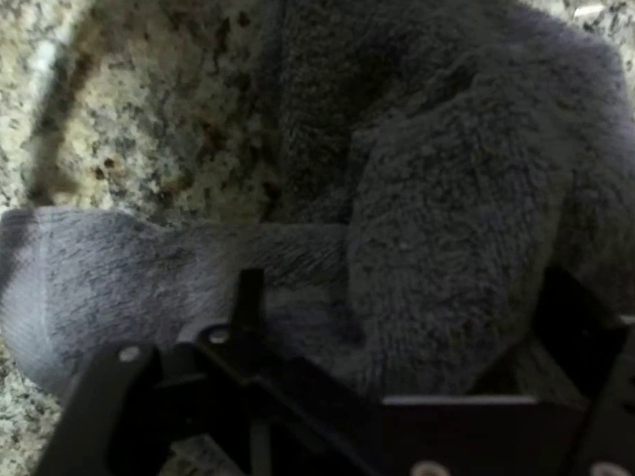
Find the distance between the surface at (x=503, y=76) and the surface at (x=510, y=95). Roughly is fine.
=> approx. 8 mm
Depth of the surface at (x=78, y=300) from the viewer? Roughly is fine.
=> approx. 157 mm
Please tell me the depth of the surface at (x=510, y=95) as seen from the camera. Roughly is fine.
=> approx. 144 mm
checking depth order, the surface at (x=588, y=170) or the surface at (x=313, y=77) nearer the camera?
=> the surface at (x=588, y=170)
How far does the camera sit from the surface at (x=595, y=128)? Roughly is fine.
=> approx. 151 mm
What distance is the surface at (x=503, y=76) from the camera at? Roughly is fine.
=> approx. 148 mm
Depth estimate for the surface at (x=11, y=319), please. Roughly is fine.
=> approx. 161 mm
